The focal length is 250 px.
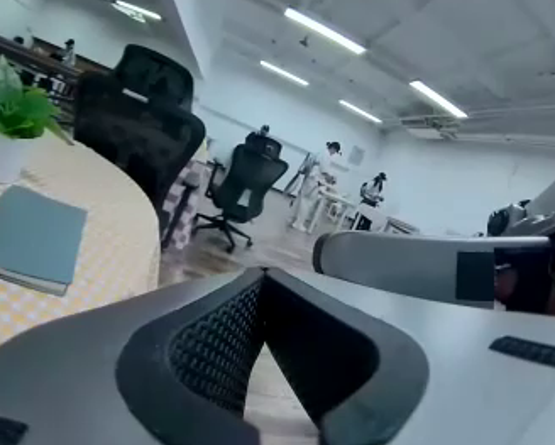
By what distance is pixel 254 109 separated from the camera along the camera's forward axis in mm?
4830

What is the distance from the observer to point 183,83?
0.732 metres

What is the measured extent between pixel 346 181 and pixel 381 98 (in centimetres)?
212.4

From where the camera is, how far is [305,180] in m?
4.033

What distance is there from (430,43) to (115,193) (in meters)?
4.484

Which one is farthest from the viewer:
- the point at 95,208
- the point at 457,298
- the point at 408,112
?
the point at 408,112

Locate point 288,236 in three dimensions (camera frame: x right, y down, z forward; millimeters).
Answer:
(152, 192, 3647)

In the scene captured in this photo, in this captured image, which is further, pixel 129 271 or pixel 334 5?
pixel 334 5

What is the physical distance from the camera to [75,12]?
324.5 cm

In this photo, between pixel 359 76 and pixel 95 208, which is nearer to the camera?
pixel 95 208

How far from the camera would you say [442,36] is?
8.825 feet

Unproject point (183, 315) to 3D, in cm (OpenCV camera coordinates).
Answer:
(-2.8, 3.0, 7.8)

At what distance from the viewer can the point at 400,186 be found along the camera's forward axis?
215.57 inches

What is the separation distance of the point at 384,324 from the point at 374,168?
621.0cm

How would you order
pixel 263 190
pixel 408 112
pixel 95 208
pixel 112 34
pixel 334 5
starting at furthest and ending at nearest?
pixel 408 112
pixel 112 34
pixel 334 5
pixel 263 190
pixel 95 208

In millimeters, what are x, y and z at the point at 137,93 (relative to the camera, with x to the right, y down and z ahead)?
(-447, -383, 664)

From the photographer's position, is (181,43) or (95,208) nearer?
(95,208)

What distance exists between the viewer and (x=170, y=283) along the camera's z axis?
1.545 m

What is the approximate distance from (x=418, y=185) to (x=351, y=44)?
3531mm

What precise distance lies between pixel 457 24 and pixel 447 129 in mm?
2426

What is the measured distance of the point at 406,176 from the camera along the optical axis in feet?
17.714

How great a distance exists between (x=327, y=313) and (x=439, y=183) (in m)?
5.767

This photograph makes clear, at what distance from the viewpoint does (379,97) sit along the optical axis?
516.0 centimetres
